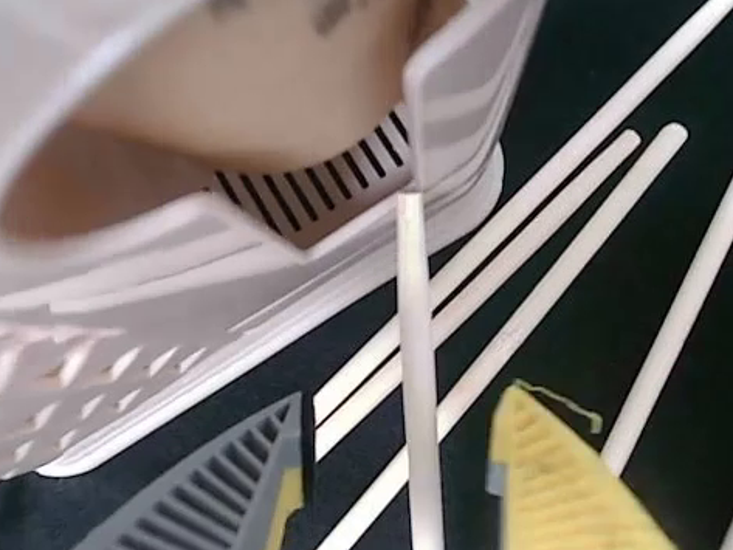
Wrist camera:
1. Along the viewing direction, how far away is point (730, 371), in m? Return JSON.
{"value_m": 0.165}
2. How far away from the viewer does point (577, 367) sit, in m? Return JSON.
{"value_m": 0.167}
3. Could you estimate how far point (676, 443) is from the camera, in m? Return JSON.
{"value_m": 0.165}
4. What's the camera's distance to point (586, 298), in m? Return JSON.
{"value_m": 0.168}
